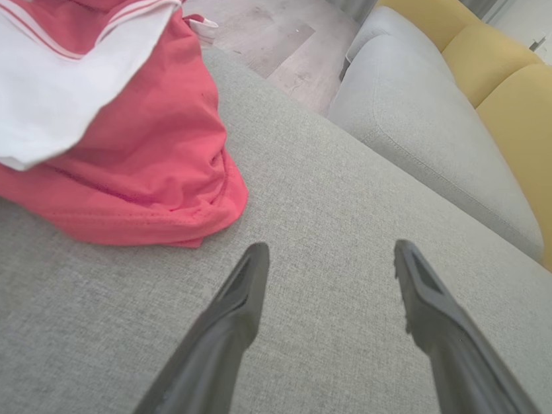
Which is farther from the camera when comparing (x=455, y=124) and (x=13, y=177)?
(x=455, y=124)

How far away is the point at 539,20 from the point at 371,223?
2676 millimetres

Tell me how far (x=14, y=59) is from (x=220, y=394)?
18.3 centimetres

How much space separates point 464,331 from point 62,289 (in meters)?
0.166

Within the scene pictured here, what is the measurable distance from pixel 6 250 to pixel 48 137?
5.8 centimetres

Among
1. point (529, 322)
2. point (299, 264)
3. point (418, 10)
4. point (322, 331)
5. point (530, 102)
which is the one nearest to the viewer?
point (322, 331)

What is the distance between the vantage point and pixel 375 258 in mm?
255

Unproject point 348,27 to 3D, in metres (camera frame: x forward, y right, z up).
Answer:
(2.817, 0.630, 1.575)

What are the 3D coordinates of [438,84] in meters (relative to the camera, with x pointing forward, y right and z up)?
(1.070, 0.565, 0.433)

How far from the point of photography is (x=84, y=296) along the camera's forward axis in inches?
6.25

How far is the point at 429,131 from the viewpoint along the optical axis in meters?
0.668

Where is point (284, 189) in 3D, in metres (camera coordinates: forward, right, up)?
(0.264, 0.007, 0.014)

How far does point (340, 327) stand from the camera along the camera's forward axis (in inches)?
7.80

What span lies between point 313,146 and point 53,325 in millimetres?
257

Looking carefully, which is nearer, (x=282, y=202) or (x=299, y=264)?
(x=299, y=264)

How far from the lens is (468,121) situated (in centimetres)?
93.1

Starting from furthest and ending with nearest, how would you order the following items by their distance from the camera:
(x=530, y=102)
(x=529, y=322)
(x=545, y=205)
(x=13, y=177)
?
(x=530, y=102) → (x=545, y=205) → (x=529, y=322) → (x=13, y=177)

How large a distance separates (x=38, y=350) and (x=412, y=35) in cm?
210.5

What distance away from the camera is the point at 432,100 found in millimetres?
852

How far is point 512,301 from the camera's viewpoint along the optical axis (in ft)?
1.009

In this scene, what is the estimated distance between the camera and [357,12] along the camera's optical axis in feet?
10.729

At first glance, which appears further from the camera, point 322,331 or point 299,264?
point 299,264

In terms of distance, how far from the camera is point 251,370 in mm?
164
